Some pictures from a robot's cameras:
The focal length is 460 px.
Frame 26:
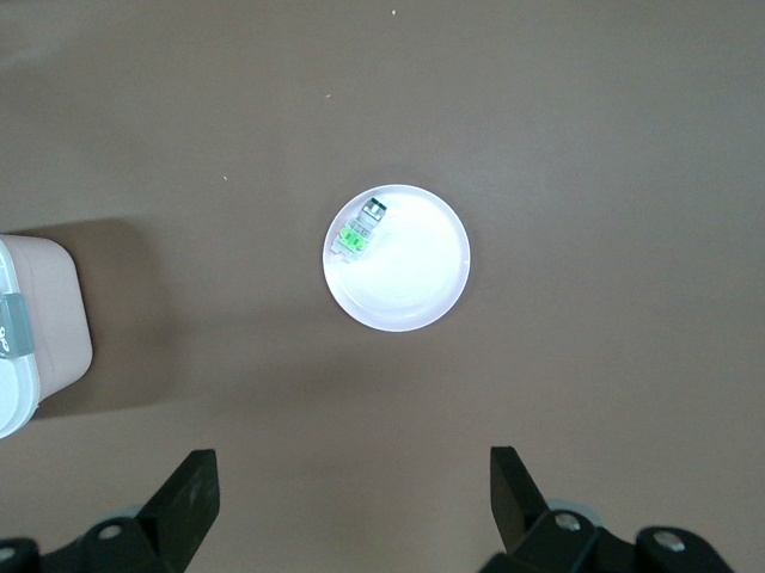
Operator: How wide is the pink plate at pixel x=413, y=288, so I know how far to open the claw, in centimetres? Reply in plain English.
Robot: Best guess: 19cm.
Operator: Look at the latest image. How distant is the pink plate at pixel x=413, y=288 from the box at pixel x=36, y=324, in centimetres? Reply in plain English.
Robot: I get 43cm.
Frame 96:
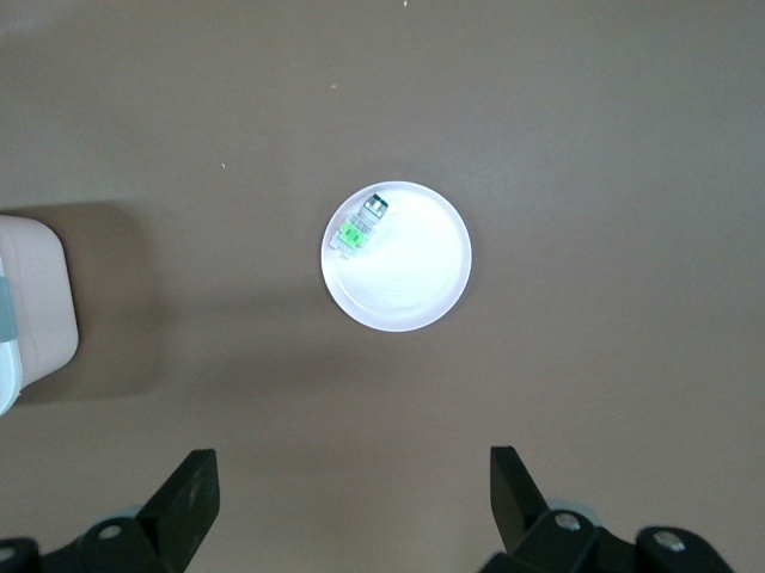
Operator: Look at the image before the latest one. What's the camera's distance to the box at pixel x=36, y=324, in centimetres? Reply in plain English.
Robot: Approximately 50cm.
